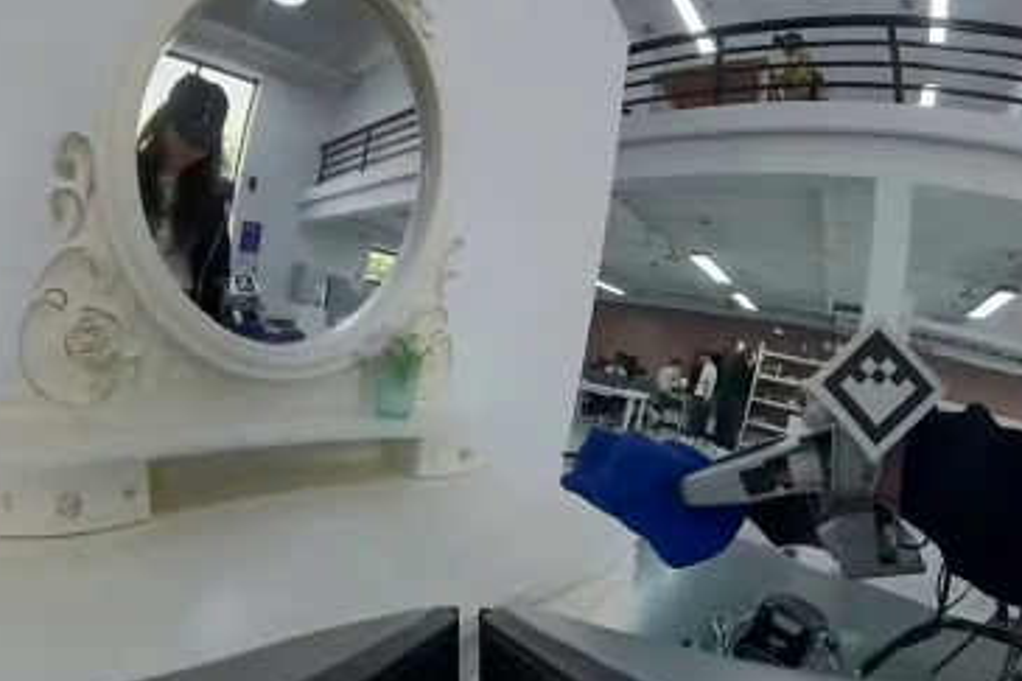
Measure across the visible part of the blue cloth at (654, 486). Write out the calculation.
Real span ≈ 14.1 cm
Opposite edges: (589, 437), (730, 543)
Span in the image = sqrt((730 - 589)^2 + (543 - 437)^2) = 176 px
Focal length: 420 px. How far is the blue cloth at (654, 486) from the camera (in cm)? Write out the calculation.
Depth = focal length * real span / span in the image = 420 * 14.1 / 176 = 33.6 cm
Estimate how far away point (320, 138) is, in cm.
56.3
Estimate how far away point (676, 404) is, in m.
5.433
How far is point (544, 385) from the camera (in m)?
1.098
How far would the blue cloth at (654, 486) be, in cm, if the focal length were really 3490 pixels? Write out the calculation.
Depth = focal length * real span / span in the image = 3490 * 14.1 / 176 = 279.6 cm
